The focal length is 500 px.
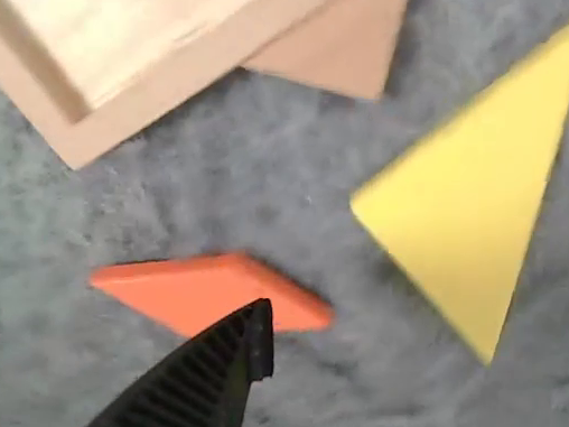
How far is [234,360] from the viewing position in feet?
0.34

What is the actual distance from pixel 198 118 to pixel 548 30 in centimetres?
9.3

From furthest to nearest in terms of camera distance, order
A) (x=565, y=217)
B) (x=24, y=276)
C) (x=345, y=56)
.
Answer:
(x=24, y=276), (x=565, y=217), (x=345, y=56)

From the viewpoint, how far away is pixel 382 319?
0.539 feet

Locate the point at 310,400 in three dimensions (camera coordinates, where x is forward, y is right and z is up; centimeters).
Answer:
(18.2, 1.0, -6.8)

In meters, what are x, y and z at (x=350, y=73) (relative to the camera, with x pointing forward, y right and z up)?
(0.125, 0.016, 0.034)

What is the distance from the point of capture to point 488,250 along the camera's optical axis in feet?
0.47

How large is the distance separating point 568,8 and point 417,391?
12.7 centimetres

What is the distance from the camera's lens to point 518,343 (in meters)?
0.16

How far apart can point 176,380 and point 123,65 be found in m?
0.09

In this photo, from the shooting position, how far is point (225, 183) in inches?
5.91

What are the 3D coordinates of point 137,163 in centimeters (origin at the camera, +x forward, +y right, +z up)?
(15.0, -4.3, 1.5)

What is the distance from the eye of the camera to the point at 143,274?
15.7 centimetres

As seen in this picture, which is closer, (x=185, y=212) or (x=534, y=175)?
(x=534, y=175)

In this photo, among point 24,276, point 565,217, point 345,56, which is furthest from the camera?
point 24,276

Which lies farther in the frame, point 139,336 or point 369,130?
point 139,336

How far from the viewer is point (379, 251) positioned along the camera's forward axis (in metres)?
0.15

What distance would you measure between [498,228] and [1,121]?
0.14 m

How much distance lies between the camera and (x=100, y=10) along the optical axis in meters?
0.13

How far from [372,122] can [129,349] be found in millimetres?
114

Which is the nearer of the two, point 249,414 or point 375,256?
point 375,256

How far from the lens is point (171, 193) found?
0.15 m

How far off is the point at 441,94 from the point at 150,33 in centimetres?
7.7
